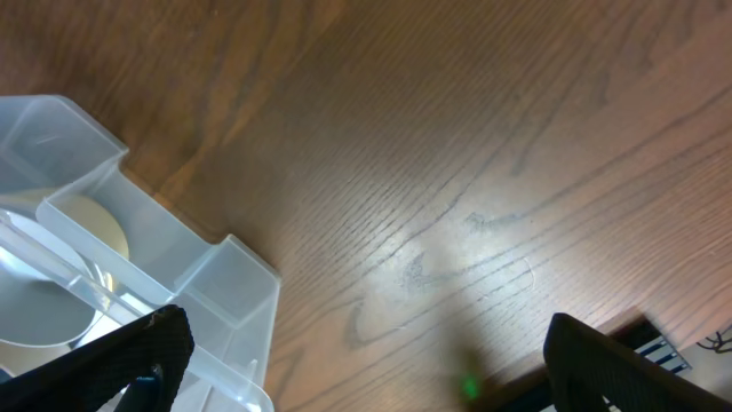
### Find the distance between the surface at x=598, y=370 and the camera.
7.4 centimetres, roughly.

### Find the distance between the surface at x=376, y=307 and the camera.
35.2 centimetres, roughly.

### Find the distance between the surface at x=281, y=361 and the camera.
38.4 centimetres, roughly.

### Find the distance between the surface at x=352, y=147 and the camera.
28.6 centimetres, roughly.

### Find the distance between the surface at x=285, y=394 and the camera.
40.5 centimetres, roughly.

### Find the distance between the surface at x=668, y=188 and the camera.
29.5 centimetres, roughly.

